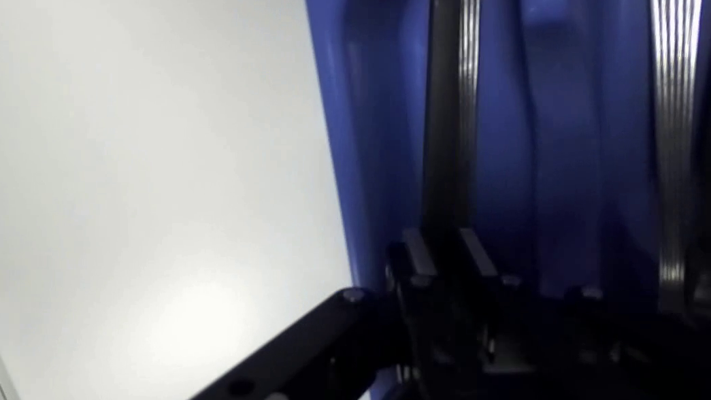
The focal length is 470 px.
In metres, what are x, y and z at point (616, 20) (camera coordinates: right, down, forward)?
(0.083, -0.057, 0.150)

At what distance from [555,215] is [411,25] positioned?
0.288ft

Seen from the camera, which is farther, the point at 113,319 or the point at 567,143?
the point at 113,319

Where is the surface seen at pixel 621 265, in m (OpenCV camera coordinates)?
(0.095, 0.024, 0.168)

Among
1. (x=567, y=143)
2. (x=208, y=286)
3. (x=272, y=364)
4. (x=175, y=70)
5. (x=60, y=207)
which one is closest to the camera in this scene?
(x=272, y=364)

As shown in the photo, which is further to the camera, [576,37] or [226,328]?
[226,328]

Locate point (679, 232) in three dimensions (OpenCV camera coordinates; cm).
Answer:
(10.7, 1.1, 15.5)

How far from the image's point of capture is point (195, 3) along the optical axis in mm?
231

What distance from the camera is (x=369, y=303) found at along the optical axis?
0.120 m

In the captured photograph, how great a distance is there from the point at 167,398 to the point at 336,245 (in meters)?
0.226

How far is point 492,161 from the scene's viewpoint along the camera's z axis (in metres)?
0.178

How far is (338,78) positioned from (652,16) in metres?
0.100

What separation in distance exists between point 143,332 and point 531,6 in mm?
336

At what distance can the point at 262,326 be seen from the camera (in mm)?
278

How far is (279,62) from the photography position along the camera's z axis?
0.712 feet

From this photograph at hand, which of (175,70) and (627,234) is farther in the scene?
(175,70)

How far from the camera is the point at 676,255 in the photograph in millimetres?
157

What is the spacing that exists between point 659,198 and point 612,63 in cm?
4.7

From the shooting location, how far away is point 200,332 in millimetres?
310

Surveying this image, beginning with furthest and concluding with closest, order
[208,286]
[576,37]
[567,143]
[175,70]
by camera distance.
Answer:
1. [208,286]
2. [175,70]
3. [567,143]
4. [576,37]

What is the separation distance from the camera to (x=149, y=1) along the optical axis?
0.245 metres

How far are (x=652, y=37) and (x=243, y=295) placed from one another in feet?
0.763

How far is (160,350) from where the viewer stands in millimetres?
341
